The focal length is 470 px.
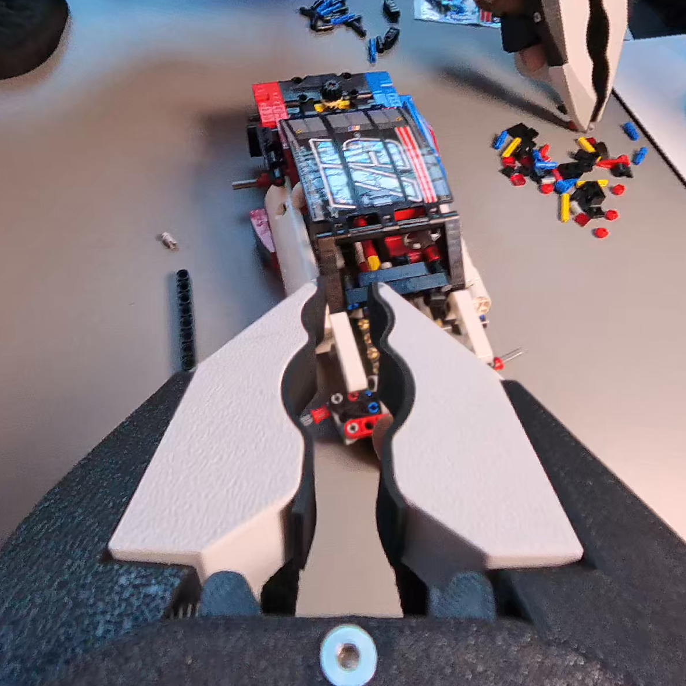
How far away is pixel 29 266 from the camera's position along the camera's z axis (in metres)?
0.275

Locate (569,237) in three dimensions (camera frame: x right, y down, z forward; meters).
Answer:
(0.153, -0.072, 0.311)

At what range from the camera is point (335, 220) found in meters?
0.218

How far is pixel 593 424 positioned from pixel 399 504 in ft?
0.744

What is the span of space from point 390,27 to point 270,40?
0.106 meters

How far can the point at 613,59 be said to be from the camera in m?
0.321

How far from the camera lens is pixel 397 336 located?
0.107m

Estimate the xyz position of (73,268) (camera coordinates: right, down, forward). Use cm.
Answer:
(-15.8, -4.4, 27.7)

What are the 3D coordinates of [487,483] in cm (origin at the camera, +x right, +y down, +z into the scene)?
(2.3, 2.2, 7.3)

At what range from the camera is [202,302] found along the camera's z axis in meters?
0.273

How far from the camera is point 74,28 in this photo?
367 mm

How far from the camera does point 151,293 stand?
273 millimetres

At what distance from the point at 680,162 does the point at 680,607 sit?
1.299 feet

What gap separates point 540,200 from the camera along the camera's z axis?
12.77 inches

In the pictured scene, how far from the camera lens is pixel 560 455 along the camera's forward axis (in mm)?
78

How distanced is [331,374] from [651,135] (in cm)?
32.1
